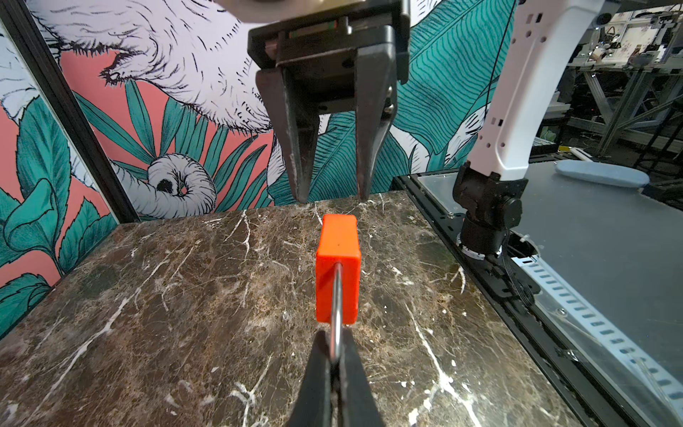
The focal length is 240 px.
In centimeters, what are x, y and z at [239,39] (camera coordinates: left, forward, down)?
(19.5, 49.8, -32.2)

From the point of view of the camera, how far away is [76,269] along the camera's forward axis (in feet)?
1.481

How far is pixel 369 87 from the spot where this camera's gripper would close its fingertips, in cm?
11.9

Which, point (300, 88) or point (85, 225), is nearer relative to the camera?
point (300, 88)

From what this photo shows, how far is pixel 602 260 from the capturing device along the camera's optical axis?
0.396 meters

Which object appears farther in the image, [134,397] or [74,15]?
[74,15]

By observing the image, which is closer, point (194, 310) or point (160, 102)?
point (194, 310)

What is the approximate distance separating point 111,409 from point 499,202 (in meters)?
0.540

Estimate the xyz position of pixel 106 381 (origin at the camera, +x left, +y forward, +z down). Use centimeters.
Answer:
(27.7, 29.1, 20.0)

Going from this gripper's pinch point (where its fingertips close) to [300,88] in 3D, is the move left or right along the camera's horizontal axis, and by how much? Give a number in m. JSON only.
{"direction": "left", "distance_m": 0.023}

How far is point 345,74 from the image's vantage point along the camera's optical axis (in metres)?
0.161

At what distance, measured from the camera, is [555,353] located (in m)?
0.288

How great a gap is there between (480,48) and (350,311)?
689 millimetres

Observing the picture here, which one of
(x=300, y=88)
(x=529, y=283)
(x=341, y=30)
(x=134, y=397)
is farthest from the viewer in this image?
(x=529, y=283)

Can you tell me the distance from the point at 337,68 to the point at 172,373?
367 mm

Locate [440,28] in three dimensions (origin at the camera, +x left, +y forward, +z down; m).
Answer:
(-0.239, 0.537, -0.371)

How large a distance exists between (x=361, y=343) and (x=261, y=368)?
127 mm

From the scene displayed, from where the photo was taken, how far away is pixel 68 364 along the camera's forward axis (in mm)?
310

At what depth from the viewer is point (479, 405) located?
252 mm

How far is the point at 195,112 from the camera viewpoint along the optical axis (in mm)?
551

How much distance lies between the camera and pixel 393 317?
33.9 cm

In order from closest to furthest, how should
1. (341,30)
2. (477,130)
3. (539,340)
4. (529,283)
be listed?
(341,30) < (539,340) < (529,283) < (477,130)

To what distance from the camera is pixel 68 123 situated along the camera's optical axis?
1.662 feet

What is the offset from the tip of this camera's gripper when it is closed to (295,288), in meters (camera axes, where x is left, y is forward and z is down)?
(0.063, 0.298, 0.076)

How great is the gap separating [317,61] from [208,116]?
518 mm

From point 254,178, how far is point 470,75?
60.1cm

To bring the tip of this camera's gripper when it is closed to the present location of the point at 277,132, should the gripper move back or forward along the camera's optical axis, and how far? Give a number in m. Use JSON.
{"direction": "forward", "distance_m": 0.055}
